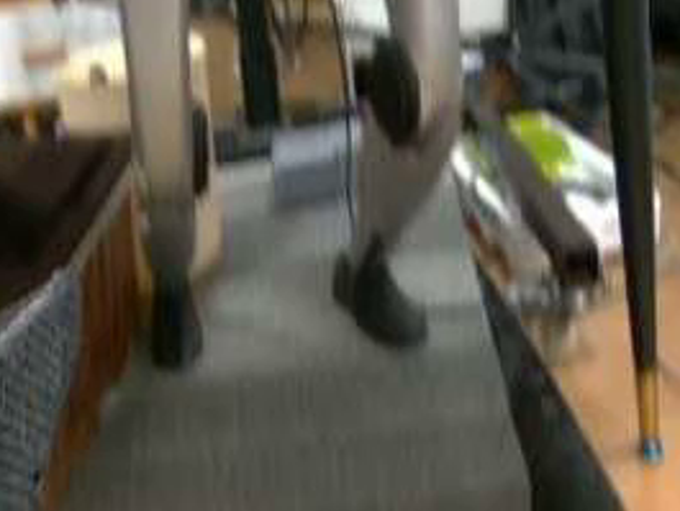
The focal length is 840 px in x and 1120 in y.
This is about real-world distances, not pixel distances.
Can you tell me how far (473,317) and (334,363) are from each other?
20.9 cm

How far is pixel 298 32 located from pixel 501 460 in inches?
53.20

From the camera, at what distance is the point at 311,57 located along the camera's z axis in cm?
212.9

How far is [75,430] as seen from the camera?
1.038 meters

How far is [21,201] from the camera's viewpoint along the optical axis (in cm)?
126.7

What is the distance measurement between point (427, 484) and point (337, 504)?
0.334 ft

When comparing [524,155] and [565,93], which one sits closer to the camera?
[524,155]

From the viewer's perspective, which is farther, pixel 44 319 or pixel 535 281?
pixel 535 281

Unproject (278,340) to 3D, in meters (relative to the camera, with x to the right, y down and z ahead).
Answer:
(-0.088, 0.093, 1.220)

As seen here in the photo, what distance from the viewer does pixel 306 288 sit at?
133.9cm

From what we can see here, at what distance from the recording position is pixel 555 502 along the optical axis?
0.944 m

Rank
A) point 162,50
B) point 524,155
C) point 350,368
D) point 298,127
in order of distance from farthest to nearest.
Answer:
point 298,127, point 524,155, point 350,368, point 162,50

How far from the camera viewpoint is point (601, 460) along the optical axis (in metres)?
1.087

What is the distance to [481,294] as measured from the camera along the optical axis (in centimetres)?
124.6

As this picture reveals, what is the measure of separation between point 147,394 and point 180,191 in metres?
0.273

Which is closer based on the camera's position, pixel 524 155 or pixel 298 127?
pixel 524 155

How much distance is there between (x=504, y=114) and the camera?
83.86 inches

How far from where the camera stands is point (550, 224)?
4.331 feet

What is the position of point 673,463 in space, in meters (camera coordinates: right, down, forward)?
(0.435, 0.203, 1.063)

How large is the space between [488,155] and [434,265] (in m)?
0.456

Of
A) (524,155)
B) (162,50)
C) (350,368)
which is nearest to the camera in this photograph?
(162,50)

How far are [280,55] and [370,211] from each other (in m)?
1.062

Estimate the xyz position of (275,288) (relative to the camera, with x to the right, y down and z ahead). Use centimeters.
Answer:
(-10.2, 4.1, 135.5)
